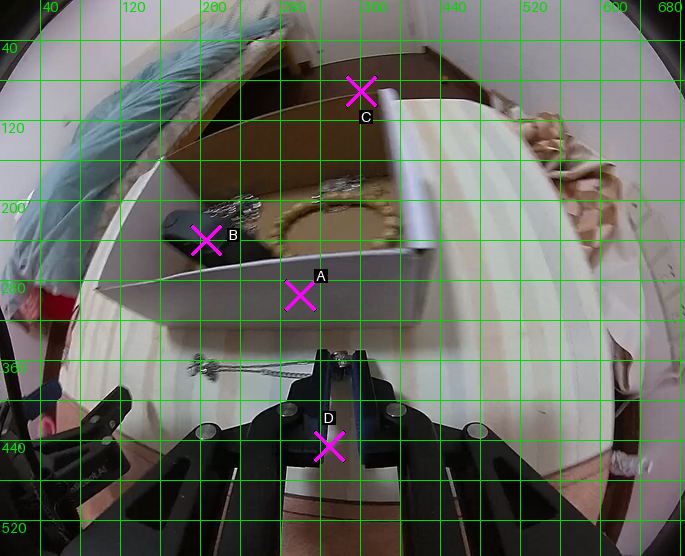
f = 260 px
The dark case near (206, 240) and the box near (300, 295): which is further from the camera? dark case
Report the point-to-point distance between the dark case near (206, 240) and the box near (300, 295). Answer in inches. 2.7
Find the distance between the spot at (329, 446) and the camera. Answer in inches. 4.5
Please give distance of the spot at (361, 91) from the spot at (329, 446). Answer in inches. 62.4
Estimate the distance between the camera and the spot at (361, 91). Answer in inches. 45.7
